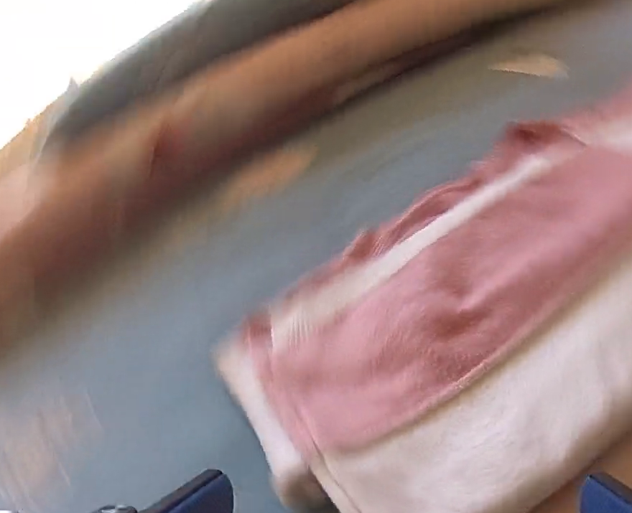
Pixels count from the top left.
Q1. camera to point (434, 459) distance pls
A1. 8.8 in.

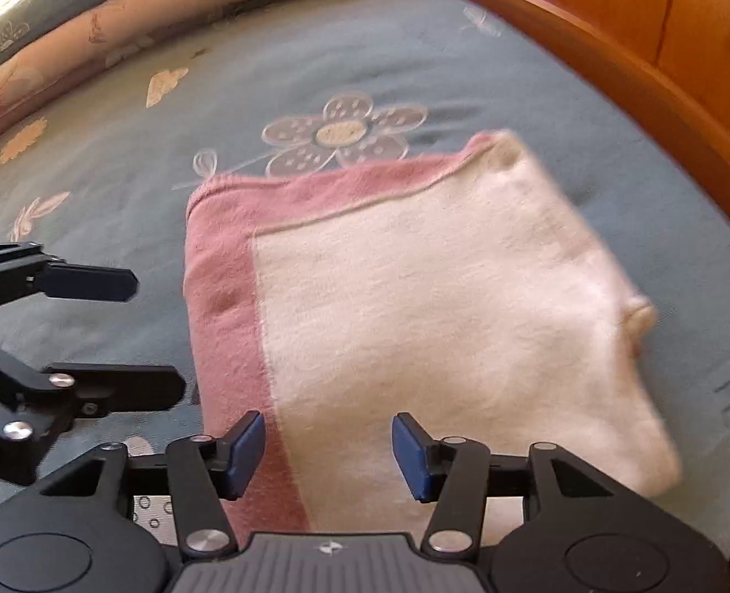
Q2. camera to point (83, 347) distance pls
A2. 11.3 in.

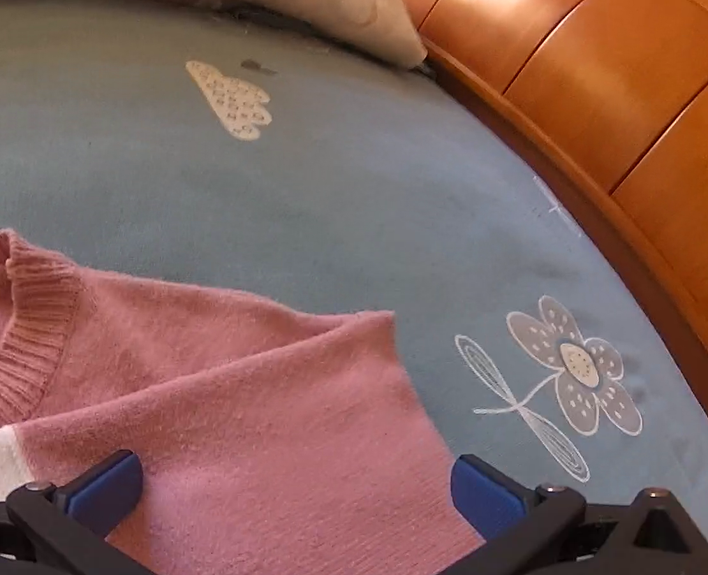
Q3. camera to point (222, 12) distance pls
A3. 22.2 in.

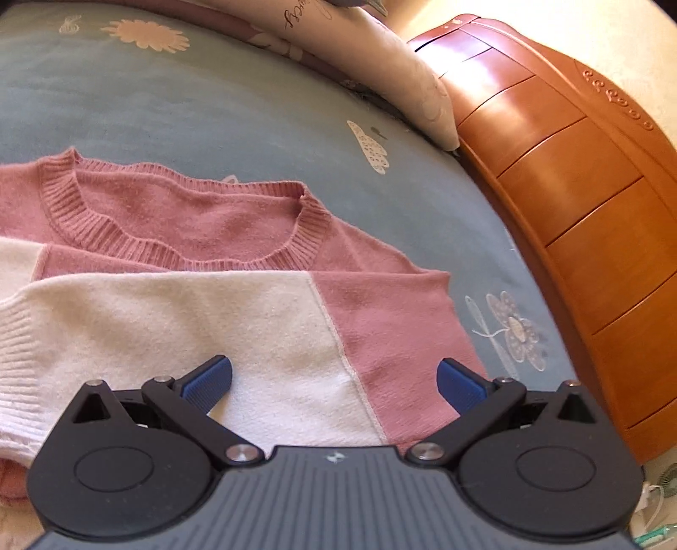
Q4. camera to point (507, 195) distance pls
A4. 29.5 in.

